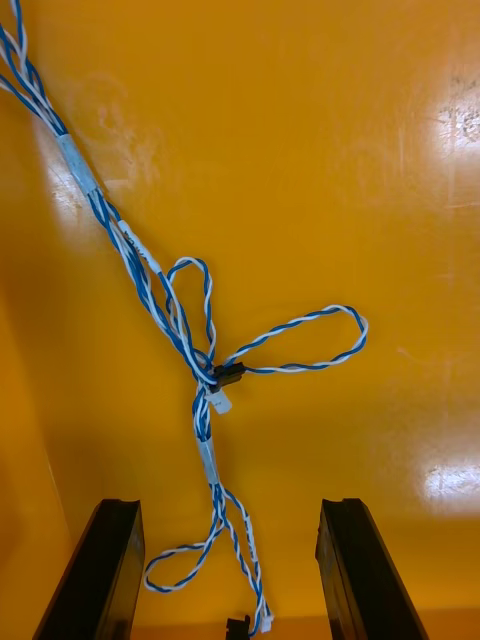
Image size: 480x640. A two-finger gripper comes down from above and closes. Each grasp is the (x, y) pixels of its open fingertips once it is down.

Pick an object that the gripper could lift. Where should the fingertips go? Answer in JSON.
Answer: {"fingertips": [[336, 315], [364, 368]]}

